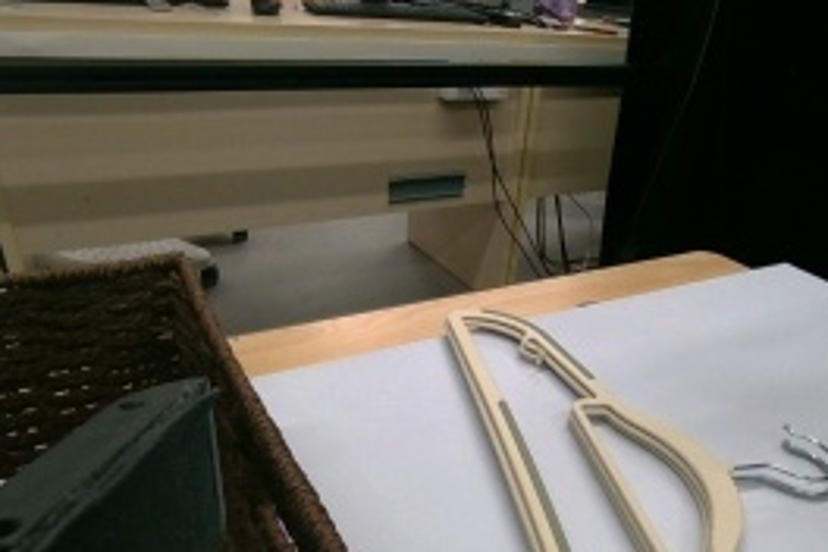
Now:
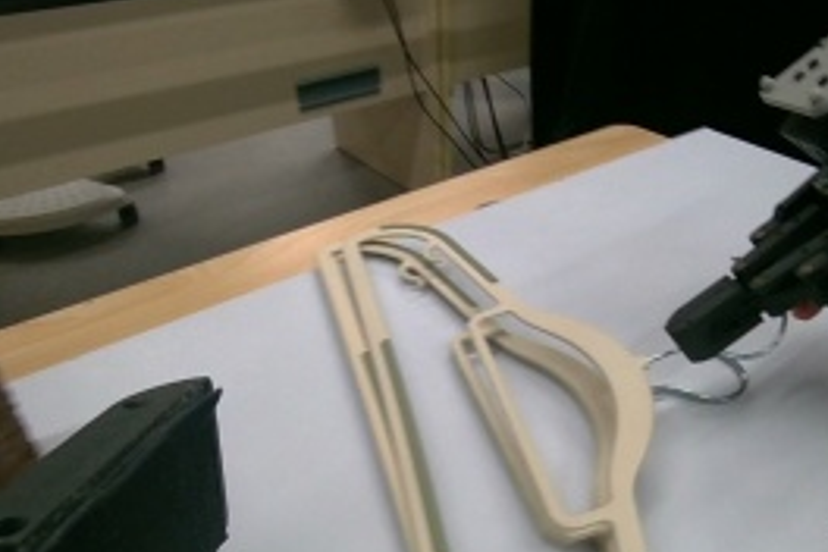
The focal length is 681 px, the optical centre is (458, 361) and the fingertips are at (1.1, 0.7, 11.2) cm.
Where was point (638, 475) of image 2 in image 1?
[737, 547]
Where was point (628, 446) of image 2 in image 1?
[725, 523]
